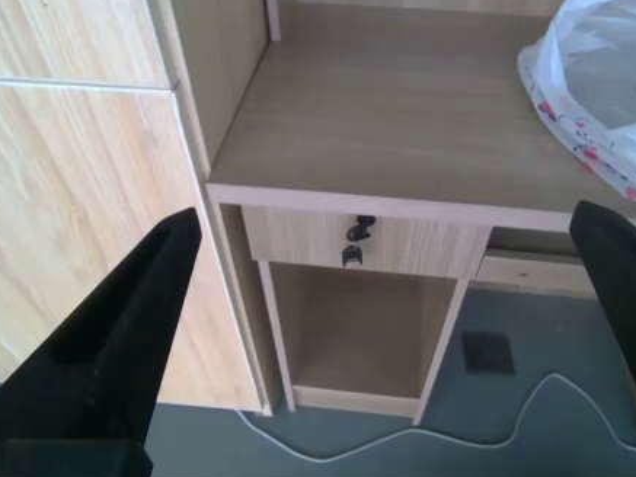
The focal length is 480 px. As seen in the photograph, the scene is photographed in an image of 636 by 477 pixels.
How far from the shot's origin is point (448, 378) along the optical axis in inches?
43.09

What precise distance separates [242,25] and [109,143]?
0.236m

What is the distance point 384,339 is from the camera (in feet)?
3.429

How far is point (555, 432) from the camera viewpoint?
1.014m

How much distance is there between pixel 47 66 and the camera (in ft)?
1.467

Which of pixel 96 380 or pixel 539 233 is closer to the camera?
pixel 96 380

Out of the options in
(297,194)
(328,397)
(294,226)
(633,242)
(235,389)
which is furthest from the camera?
(328,397)

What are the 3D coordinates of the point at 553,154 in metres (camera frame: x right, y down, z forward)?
(0.280, -0.099, 0.556)

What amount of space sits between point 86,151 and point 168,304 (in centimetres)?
46.9

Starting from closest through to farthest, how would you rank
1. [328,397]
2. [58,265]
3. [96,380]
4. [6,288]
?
[96,380]
[58,265]
[6,288]
[328,397]

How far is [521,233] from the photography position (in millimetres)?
568

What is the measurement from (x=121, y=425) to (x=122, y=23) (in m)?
0.400

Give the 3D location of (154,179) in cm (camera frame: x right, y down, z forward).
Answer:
(-17.9, -6.4, 53.6)

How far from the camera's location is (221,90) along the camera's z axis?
561 millimetres

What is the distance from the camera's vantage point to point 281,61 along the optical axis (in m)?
0.700

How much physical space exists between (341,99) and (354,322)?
57.6 centimetres

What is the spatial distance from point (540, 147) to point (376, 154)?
0.659 feet

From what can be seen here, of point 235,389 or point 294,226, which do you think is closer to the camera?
point 294,226

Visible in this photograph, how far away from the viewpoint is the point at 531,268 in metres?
0.587

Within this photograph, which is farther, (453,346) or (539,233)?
(453,346)

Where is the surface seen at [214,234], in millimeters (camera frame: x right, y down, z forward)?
(-126, -4, 595)

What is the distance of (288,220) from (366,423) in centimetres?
65.5

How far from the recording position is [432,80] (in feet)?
2.166
